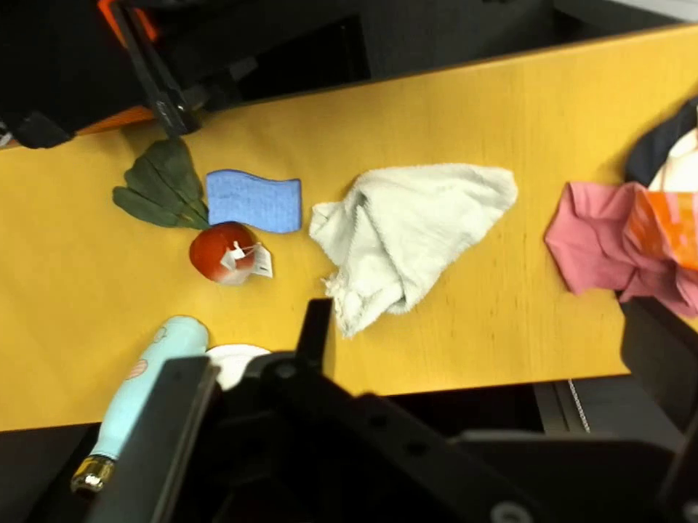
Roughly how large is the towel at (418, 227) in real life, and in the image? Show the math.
Actual size: about 23.4 cm
Edges: (336, 265), (514, 184)
Size in pixels = sqrt((514 - 336)^2 + (265 - 184)^2) = 196 px
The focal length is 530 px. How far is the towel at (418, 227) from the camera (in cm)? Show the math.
Depth = focal length * actual size / size in pixels = 530 * 23.4 / 196 = 63.3 cm
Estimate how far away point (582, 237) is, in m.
0.64
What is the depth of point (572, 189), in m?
0.62
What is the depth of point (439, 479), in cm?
7.5
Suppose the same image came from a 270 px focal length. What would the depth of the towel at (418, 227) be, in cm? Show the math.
Depth = focal length * actual size / size in pixels = 270 * 23.4 / 196 = 32.2 cm
